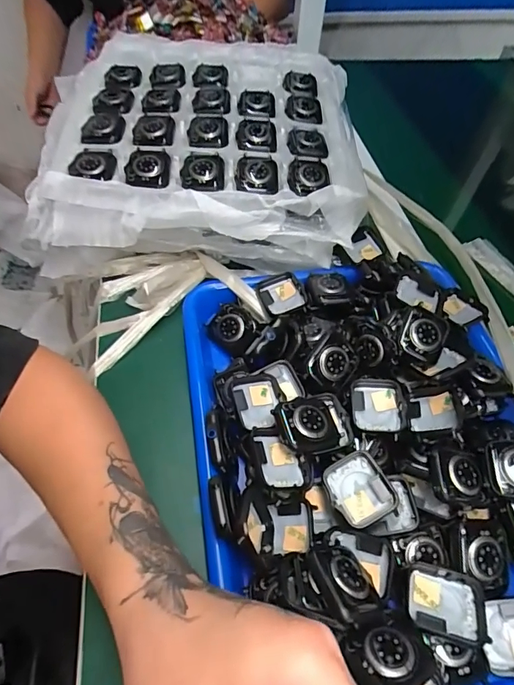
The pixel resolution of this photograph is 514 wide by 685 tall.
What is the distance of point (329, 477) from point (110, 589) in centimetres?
15.2

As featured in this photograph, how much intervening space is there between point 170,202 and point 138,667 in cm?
31.8

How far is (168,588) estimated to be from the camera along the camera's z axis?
0.614ft

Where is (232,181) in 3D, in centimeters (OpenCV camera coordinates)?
(-2.2, -14.5, 38.9)

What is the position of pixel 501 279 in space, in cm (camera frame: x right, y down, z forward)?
(25.3, -6.6, 44.9)

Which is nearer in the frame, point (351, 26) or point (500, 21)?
point (351, 26)

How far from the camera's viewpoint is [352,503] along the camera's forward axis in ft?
0.937

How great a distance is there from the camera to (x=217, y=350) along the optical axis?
0.376 metres

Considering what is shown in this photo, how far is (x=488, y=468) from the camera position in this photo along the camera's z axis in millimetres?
285

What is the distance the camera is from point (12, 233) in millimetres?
1300

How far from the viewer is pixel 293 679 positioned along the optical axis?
0.489 feet

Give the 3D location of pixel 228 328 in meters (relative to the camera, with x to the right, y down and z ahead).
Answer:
(-0.024, -0.012, 0.367)

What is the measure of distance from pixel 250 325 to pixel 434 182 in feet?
2.705

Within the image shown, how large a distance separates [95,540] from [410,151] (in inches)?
39.10

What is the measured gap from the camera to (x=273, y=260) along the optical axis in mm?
409

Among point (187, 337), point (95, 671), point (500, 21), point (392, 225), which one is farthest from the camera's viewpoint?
point (500, 21)

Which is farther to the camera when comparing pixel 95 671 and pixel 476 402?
pixel 476 402

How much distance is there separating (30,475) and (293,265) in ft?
0.881

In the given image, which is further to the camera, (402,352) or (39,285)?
(39,285)

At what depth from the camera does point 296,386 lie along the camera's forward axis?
1.109ft

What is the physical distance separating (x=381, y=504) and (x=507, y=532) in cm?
8.1

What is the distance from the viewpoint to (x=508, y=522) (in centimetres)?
27.7

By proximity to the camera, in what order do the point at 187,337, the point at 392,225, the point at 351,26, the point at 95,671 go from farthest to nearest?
the point at 351,26, the point at 392,225, the point at 187,337, the point at 95,671
